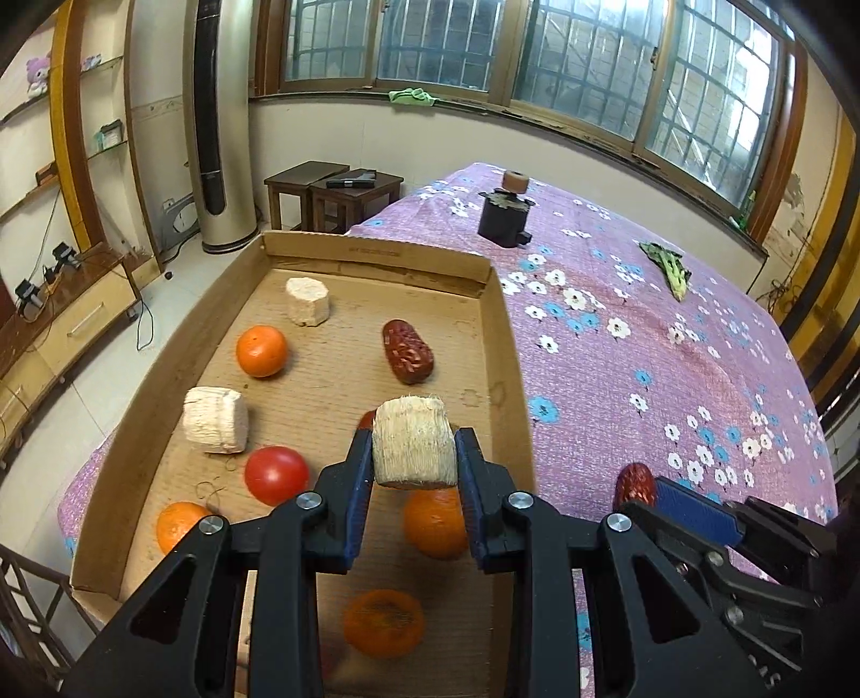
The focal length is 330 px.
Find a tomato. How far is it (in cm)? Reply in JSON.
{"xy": [276, 471], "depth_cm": 13.1}
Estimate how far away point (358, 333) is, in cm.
23.5
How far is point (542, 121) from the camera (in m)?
1.033
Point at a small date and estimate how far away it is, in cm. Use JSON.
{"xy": [410, 357], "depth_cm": 19.5}
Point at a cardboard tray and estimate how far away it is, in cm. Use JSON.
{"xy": [338, 374], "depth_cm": 20.7}
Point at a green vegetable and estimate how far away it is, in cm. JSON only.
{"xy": [664, 257], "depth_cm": 44.2}
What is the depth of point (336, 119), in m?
1.294
